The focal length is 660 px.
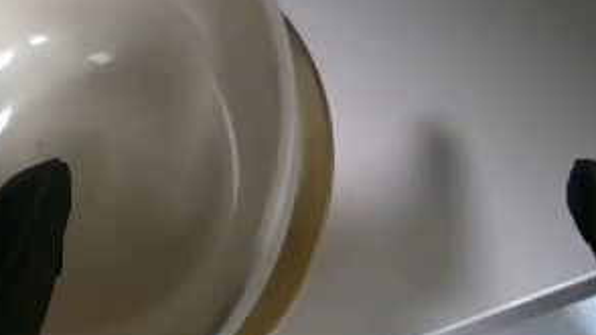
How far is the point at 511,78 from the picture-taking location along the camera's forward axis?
0.222 meters

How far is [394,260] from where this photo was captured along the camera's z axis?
0.706 feet

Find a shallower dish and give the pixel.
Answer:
[311, 177]

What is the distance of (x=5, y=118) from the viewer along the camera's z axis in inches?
7.63

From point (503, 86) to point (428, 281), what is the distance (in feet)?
0.227

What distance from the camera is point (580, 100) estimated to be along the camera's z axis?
0.215 meters

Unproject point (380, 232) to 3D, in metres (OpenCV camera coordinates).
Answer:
(0.027, 0.022, 0.219)

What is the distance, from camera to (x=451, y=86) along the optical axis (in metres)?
0.227

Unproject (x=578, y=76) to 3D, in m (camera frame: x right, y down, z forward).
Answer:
(0.090, -0.029, 0.217)

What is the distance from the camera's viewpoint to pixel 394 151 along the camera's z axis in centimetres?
22.6

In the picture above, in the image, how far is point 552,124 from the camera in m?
0.215

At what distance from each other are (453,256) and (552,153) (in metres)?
0.045

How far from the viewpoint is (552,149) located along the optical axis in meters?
0.212
